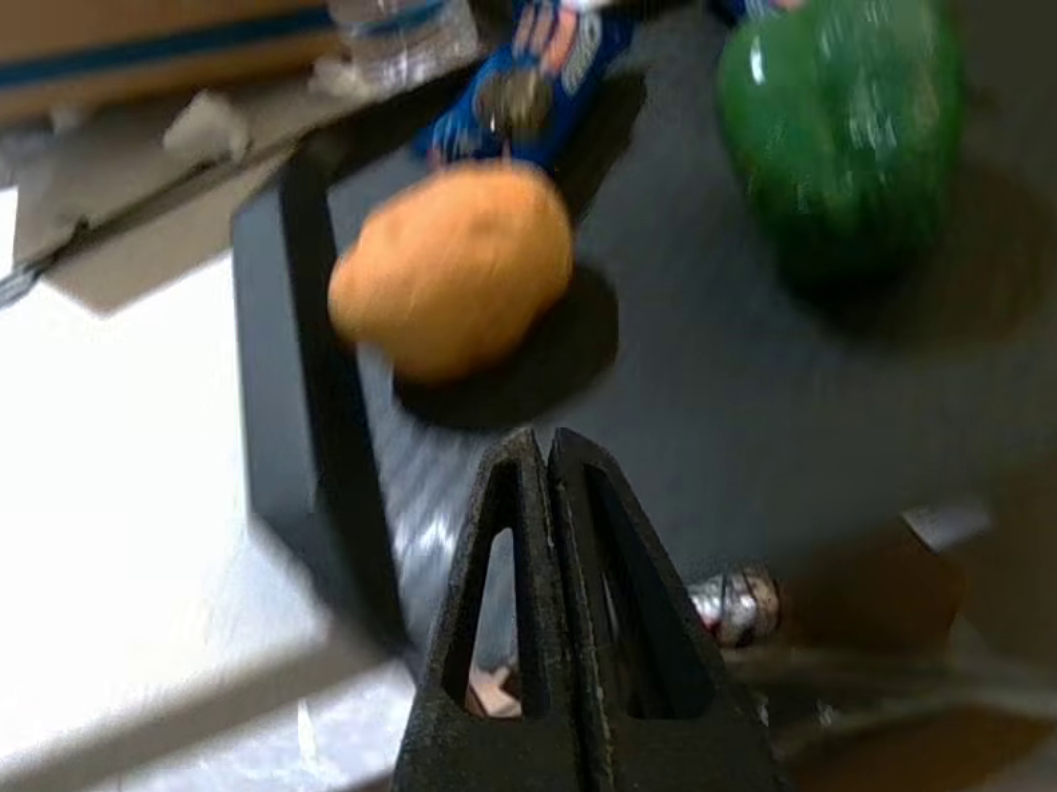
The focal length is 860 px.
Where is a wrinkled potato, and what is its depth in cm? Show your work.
Location: (453, 269)
Edges: (381, 350), (540, 171)
Apparent span = √((540 - 381)² + (350 - 171)²) = 239 px
Real span ≈ 8.4 cm
Distance = focal length · real span / apparent span = 860 · 8.4 / 239 = 30.2 cm
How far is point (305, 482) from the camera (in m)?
0.281
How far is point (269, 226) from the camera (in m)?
0.368
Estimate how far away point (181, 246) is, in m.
0.432
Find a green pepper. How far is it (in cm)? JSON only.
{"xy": [839, 71], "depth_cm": 25.5}
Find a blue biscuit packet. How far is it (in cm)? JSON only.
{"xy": [513, 118], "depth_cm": 33.8}
